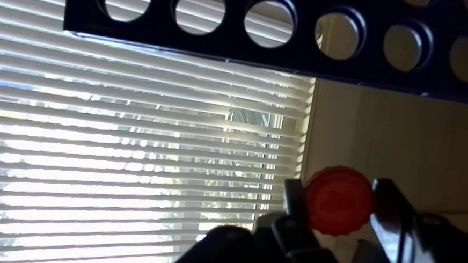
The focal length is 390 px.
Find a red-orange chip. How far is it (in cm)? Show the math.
Position in the image: (339, 197)
Edges: (335, 166), (344, 234)
Span in the image = √((344 − 335)² + (234 − 166)²) = 69 px
Actual span ≈ 2.7 cm
Depth = focal length × actual span / span in the image = 390 × 2.7 / 69 = 15.3 cm
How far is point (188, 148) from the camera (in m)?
0.72
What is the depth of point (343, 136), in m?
0.86
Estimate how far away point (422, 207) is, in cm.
104.2
